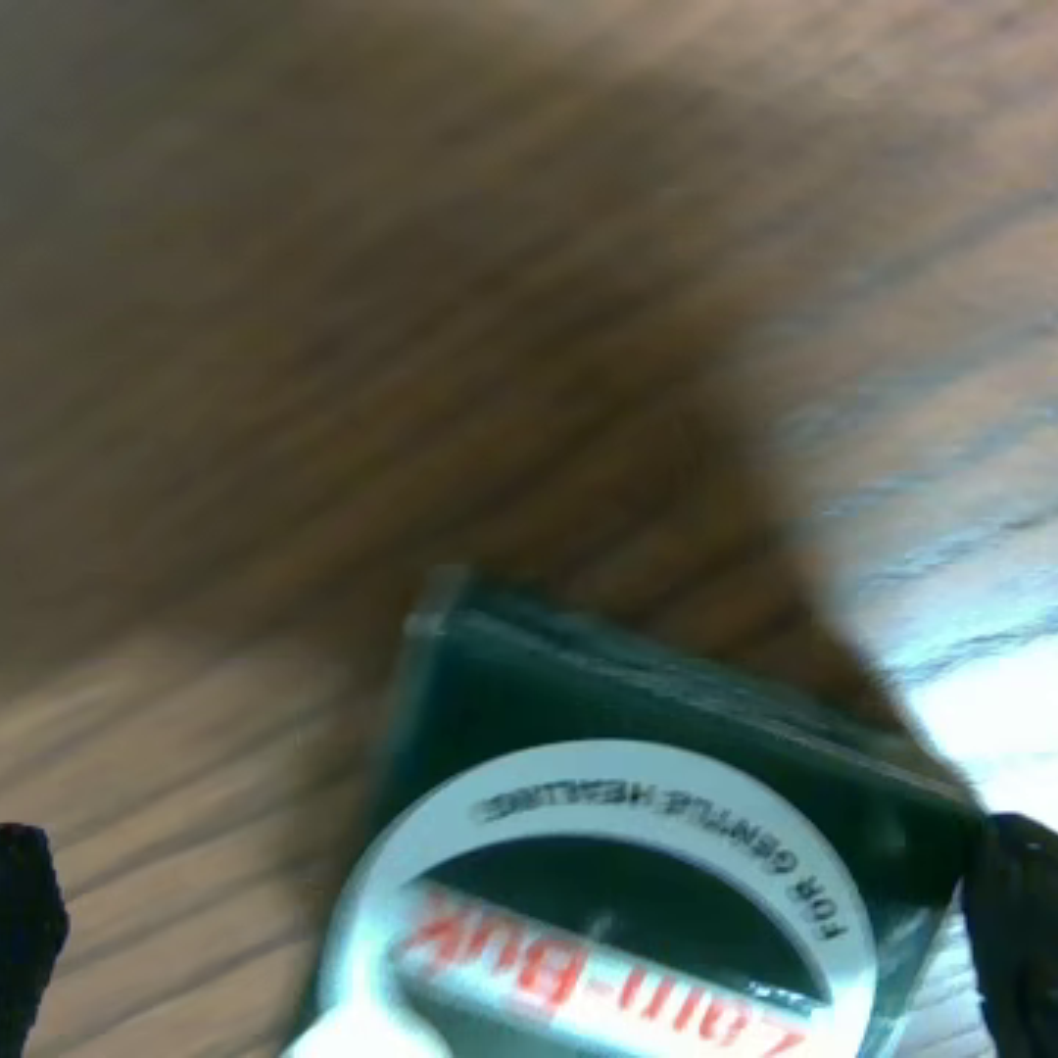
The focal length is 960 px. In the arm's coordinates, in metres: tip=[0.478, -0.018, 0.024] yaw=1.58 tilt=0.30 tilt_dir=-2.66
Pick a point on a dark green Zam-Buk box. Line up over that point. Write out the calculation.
Dark green Zam-Buk box: at (653, 880)
Where the gripper would land: (485, 847)
Error right in the picture ≈ 0.017 m
Error up in the picture ≈ -0.002 m
Picture right, in the arm's axes = (cos(yaw), sin(yaw)) = (cos(1.58), sin(1.58)) = (-0.009, 1.000)
Picture up, in the arm's axes = (-sin(yaw), cos(yaw)) = (-1.000, -0.009)
Move = error right × picture right + error up × picture up = 0.017 × (-0.009, 1.000) + (-0.002) × (-1.000, -0.009) = (0.002, 0.017) m
New position = tip + move = (0.478, -0.018) + (0.002, 0.017) = (0.480, -0.001) m
Distance to move = √(0.002² + 0.017²) = 0.017 m
Lined up before the move (within 0.02 m)? 0.017 < 0.02, so yes
